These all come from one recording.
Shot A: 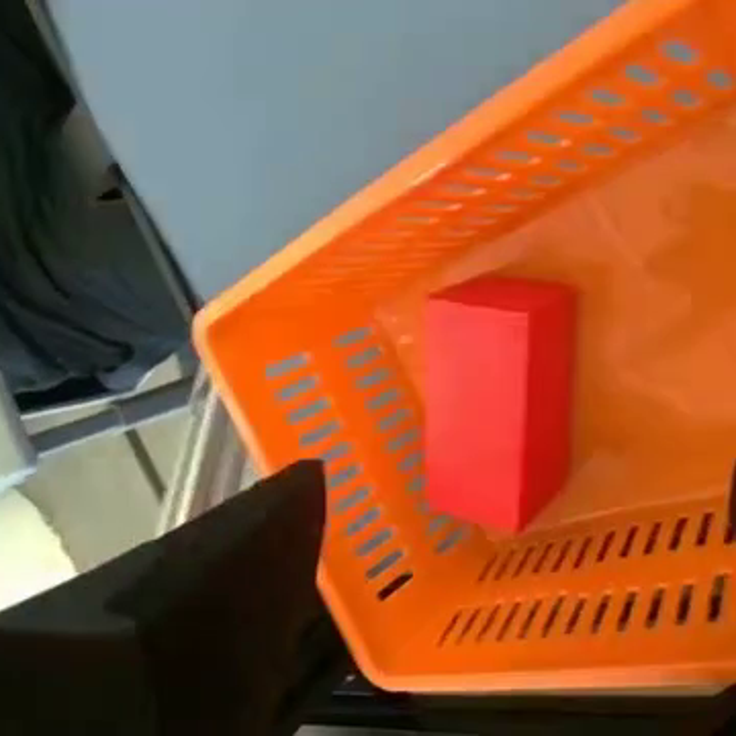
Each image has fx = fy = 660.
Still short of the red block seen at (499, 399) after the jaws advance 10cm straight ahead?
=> no
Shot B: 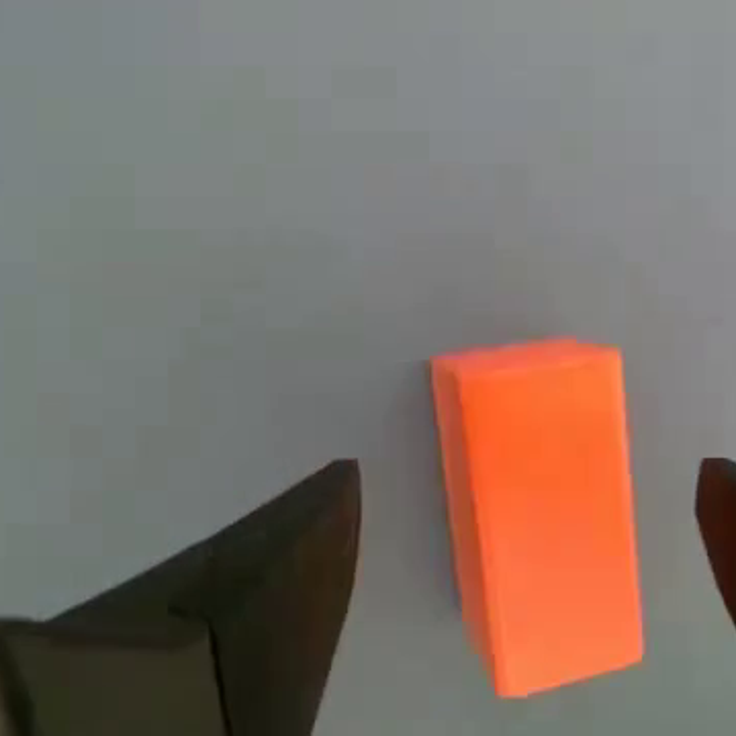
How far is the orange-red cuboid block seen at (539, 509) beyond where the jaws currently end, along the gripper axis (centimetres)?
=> 0.5cm
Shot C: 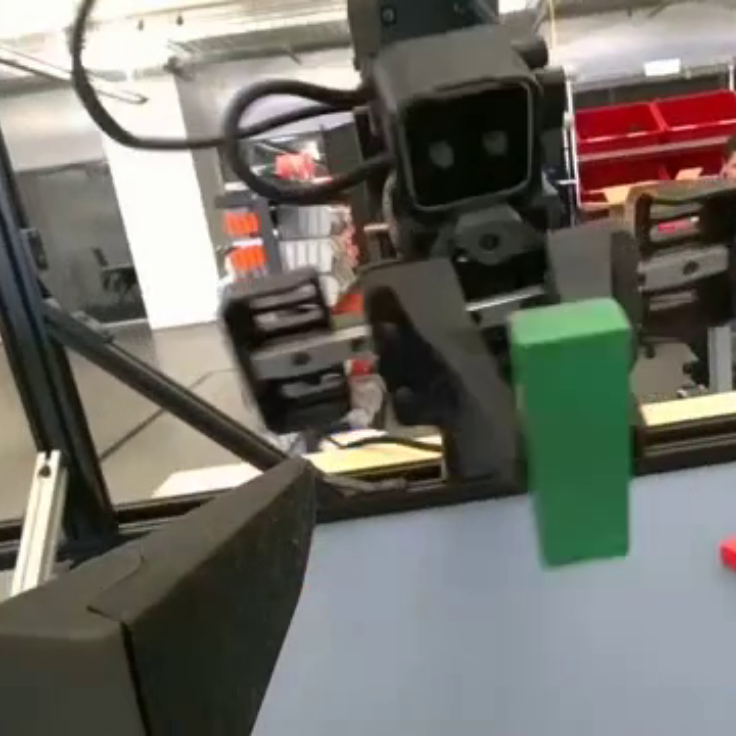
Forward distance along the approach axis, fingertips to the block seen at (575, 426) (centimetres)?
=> 4.5cm
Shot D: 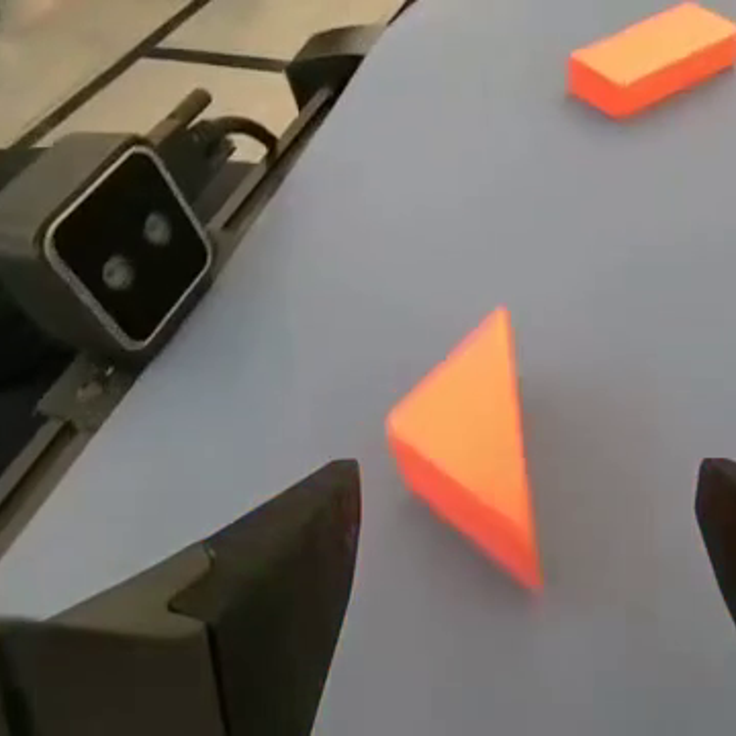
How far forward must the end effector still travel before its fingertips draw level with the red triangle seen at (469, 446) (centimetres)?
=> 2.6cm
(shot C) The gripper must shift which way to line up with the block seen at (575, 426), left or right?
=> right
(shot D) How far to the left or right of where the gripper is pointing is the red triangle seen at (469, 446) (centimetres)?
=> 1.0cm to the left
